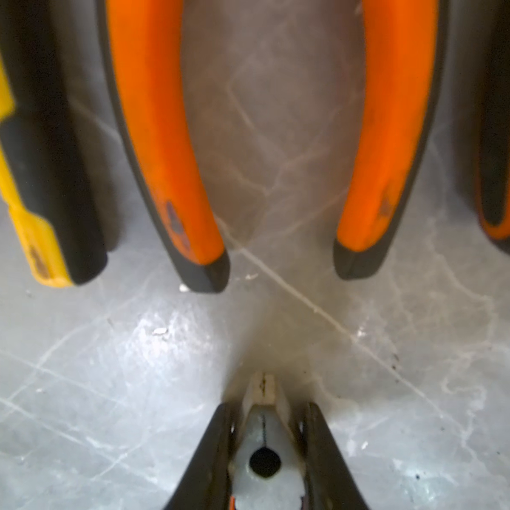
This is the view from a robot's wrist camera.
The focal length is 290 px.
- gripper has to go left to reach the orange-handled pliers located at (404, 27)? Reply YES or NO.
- NO
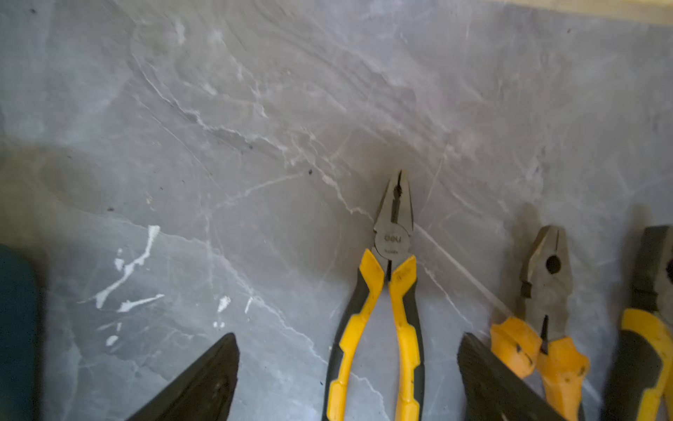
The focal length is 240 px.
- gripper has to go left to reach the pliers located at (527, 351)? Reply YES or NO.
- NO
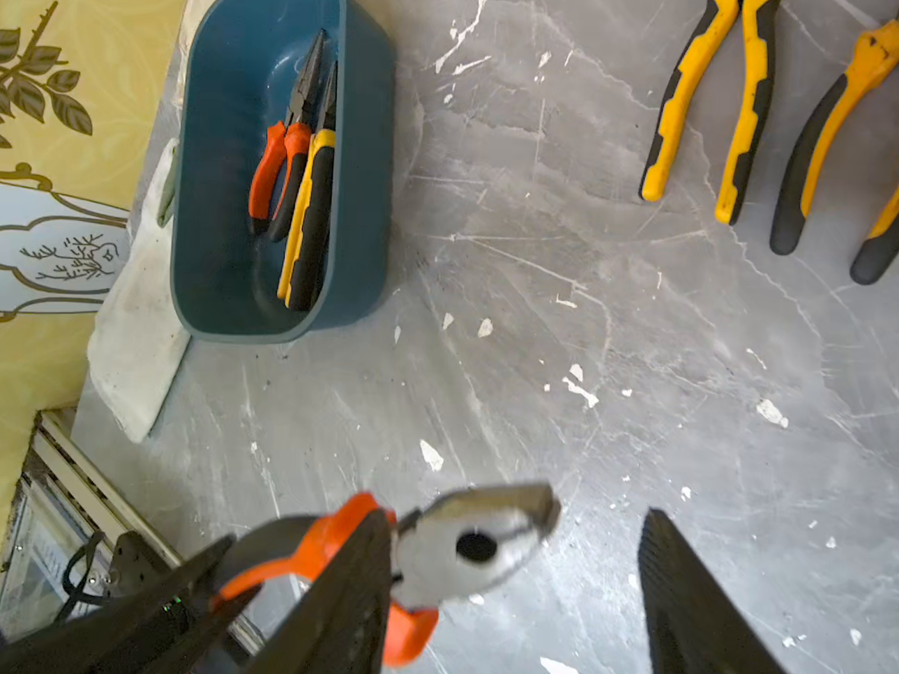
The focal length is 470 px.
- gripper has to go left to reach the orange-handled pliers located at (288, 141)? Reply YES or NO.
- YES
